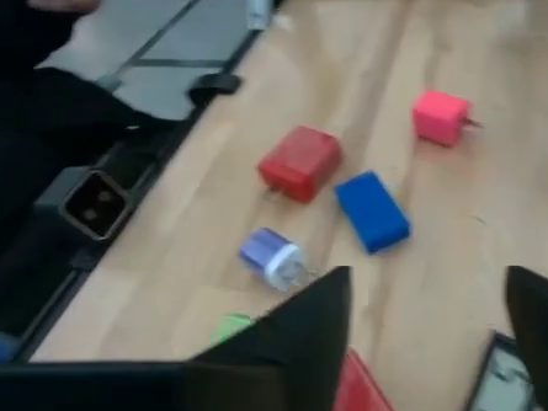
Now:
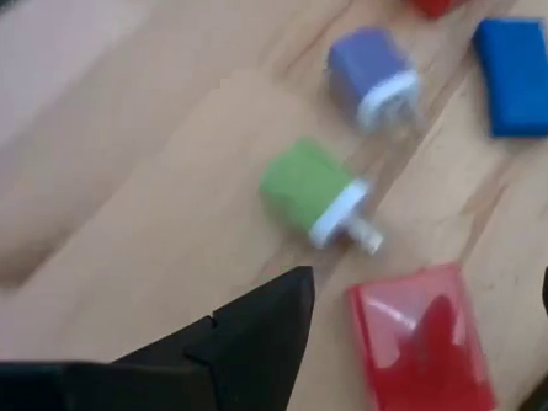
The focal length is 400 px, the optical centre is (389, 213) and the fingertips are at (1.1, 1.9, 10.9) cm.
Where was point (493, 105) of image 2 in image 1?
[359, 235]
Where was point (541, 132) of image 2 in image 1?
[399, 236]
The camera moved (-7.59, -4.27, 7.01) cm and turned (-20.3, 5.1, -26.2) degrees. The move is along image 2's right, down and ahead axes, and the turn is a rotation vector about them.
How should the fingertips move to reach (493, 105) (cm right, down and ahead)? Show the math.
Same point in image 1: (359, 235)
Lens distortion: small
With the camera's turn undone = (359, 235) rotated by (20.3, -5.1, 26.2) degrees = (348, 69)
Shift in x = 348 - 493 = -145 px
Pixels from centre = 348 - 389 = -41 px
Depth = (focal length × move right - pixels from centre × move ahead) / shift = (400 × (-7.59) - (-41) × 7.01) / (-145) = (-3036 - (-287.41)) / (-145) = -2748.59 / (-145) = 19.0 cm
Right of the camera = (x - centre x) × depth / focal length = (493 - 389) × 19.0 / 400 = 4.9 cm
Down from the camera = (y - centre y) × depth / focal length = (105 - 213) × 19.0 / 400 = -5.1 cm
From the fingertips = (right, down, depth) - fingertips = (4.9, -5.1, 19.0) - (1.1, 1.9, 10.9) = (3.8, -7.0, 8.1) cm
Would the fingertips close on that exact spot? no
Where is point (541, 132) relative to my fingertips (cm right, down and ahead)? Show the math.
Same point in image 1: (399, 236)
Lens distortion: small
With the camera's turn undone = (399, 236) rotated by (20.3, -5.1, 26.2) degrees = (385, 89)
Shift in x = 385 - 541 = -156 px
Pixels from centre = 385 - 389 = -4 px
Depth = (focal length × move right - pixels from centre × move ahead) / shift = (400 × (-7.59) - (-4) × 7.01) / (-156) = (-3036 - (-28.04)) / (-156) = -3007.96 / (-156) = 19.3 cm
Right of the camera = (x - centre x) × depth / focal length = (541 - 389) × 19.3 / 400 = 7.3 cm
Down from the camera = (y - centre y) × depth / focal length = (132 - 213) × 19.3 / 400 = -3.9 cm
From the fingertips = (right, down, depth) - fingertips = (7.3, -3.9, 19.3) - (1.1, 1.9, 10.9) = (6.2, -5.8, 8.4) cm
Would the fingertips close on that exact spot? no
